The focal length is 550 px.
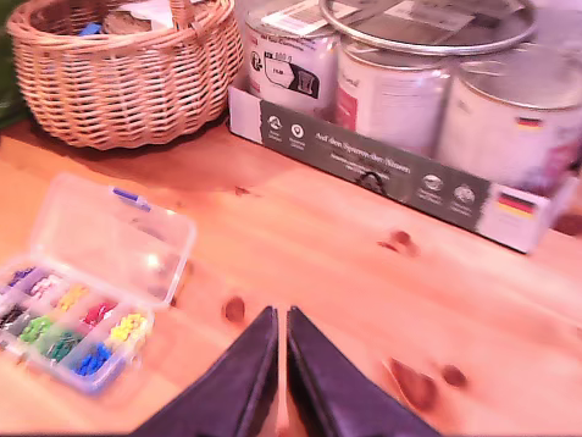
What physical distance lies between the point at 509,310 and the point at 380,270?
0.09 metres

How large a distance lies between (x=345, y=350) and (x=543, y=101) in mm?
218

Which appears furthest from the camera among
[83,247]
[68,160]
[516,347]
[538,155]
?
[68,160]

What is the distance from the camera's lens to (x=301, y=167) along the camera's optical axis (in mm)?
528

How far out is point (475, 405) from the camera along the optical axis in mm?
339

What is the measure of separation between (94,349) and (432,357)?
220mm

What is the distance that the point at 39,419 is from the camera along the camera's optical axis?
1.081 feet

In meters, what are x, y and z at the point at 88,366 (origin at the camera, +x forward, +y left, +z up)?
(0.349, 0.128, -0.094)

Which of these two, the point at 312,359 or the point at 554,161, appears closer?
the point at 312,359

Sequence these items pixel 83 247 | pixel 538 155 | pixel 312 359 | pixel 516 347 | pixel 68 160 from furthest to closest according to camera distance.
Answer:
pixel 68 160 > pixel 83 247 > pixel 538 155 > pixel 516 347 > pixel 312 359

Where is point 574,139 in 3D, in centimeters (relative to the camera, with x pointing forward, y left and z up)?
(40.3, -20.2, 5.6)

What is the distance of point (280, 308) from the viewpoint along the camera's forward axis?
39.6 cm

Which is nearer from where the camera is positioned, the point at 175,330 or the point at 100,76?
the point at 175,330

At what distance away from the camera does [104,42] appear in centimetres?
45.0

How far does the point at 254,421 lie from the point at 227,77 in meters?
0.48

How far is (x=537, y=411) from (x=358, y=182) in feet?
0.78

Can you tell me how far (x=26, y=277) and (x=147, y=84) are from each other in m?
0.19

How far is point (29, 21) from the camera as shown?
510 mm

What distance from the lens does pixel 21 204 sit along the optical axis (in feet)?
1.60

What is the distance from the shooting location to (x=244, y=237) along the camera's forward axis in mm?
453

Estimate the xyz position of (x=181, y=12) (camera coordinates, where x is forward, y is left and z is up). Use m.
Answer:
(0.471, 0.095, 0.177)

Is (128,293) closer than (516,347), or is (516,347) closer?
(516,347)

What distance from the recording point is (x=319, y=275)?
42.0cm
